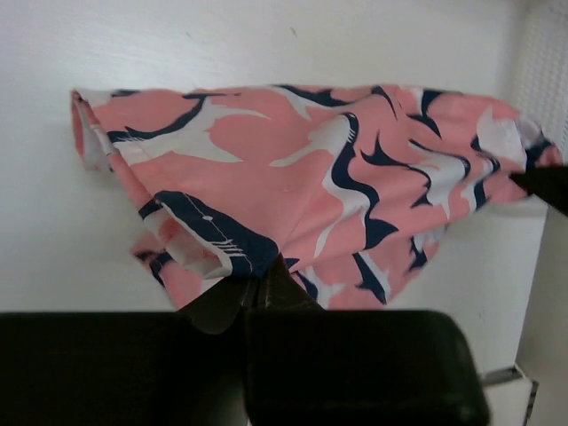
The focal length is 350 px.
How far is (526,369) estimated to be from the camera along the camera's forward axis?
0.769 meters

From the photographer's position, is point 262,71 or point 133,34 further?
point 262,71

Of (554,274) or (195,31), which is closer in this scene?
(195,31)

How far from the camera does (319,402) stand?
2.9 centimetres

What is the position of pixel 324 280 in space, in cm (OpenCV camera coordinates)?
(6.2, 8.3, 45.7)

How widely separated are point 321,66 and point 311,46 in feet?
0.087

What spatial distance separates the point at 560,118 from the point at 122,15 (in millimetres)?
607

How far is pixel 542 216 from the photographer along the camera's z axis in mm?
686

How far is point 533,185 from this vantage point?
383 mm

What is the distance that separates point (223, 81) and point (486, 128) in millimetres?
302

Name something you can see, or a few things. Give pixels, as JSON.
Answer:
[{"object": "shorts", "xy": [293, 196]}]

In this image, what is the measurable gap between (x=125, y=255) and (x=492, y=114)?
444mm

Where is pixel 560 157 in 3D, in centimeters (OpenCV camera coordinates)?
(31.9, -6.6, 38.8)

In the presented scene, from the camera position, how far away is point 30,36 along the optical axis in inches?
12.44

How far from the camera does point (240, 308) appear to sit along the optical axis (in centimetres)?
8.3

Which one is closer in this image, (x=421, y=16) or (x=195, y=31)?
(x=195, y=31)

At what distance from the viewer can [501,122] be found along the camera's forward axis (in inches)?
15.52

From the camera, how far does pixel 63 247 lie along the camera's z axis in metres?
0.357
